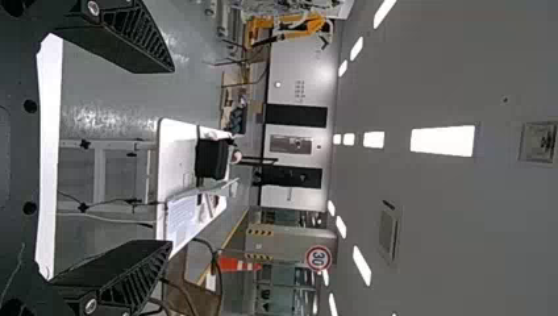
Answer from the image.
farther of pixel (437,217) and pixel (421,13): pixel (421,13)
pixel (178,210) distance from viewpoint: 1.3 m
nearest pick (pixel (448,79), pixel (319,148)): pixel (448,79)
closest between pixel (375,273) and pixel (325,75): pixel (375,273)
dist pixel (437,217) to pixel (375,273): 2.1 m
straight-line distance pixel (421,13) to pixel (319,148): 6.3 m
